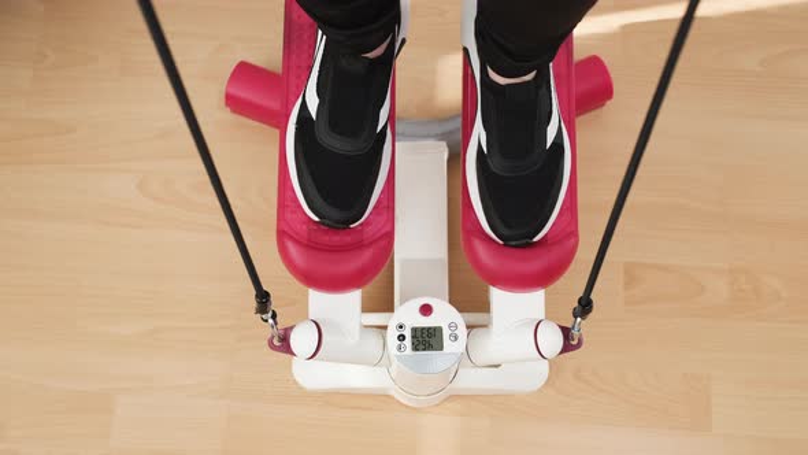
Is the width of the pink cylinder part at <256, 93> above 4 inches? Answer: No
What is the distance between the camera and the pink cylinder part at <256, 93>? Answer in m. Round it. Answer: Approximately 1.37 meters
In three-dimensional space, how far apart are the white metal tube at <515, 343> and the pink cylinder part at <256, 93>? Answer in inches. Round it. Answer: Approximately 18 inches
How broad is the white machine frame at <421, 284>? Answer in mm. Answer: Approximately 272 millimeters
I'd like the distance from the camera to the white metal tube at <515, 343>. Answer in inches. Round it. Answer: Approximately 46 inches
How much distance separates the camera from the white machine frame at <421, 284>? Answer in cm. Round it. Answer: Approximately 130 centimeters
